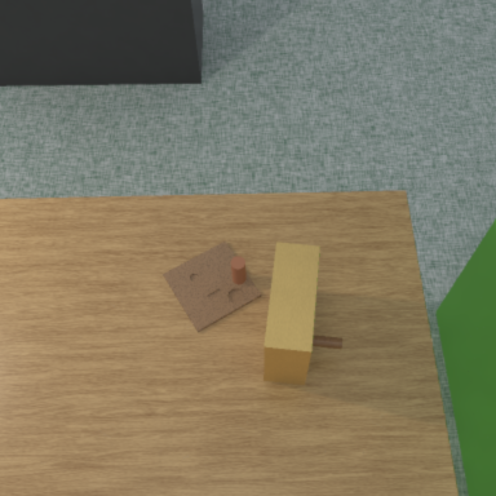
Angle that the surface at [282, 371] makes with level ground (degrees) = 90
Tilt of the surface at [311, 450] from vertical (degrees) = 90
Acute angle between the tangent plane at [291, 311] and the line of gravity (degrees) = 90
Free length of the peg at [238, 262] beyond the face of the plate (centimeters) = 6.9
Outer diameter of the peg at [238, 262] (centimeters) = 2.8
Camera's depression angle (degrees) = 61
